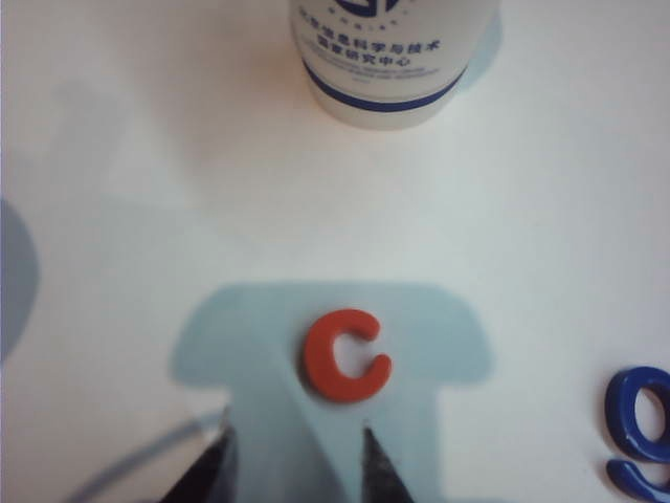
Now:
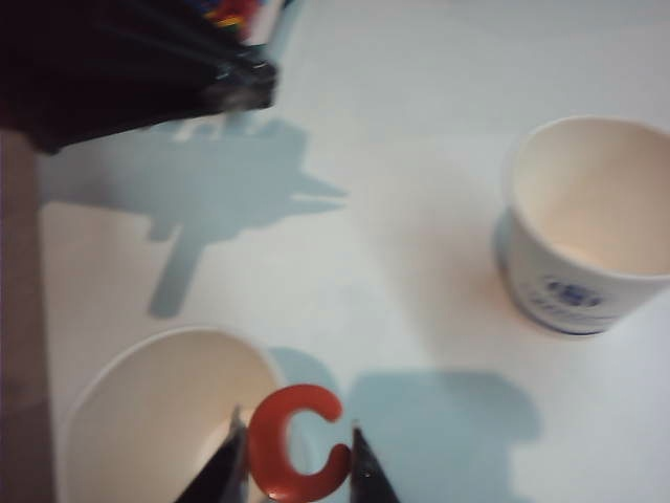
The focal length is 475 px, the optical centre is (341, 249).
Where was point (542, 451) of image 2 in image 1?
[350, 280]
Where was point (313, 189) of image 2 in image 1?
out of view
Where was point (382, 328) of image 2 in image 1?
[113, 138]
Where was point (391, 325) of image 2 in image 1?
[127, 133]
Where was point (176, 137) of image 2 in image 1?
out of view
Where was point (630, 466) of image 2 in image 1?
[472, 285]
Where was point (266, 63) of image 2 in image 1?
moved
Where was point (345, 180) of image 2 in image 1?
out of view
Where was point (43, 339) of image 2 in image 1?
out of view
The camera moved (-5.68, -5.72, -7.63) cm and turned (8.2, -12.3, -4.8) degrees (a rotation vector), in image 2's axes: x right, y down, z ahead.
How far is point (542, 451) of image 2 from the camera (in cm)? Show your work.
Match in image 1: (350, 280)
Lens distortion: small
Without the rotation = (350, 280) rotated by (-8.2, 12.3, 4.8) degrees = (450, 357)
Shift in y = 357 - 451 = -94 px
Pixels from centre = 357 - 249 = 108 px
Depth = (focal length * move down - pixels from centre * move ahead) / shift = (475 * (-5.72) - 108 * (-7.63)) / (-94) = (-2717 - (-824.04)) / (-94) = -1892.96 / (-94) = 20.1 cm
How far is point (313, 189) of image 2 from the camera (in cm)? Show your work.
Match in image 1: out of view, so can't triangulate
Depth ≈ 29.8 cm
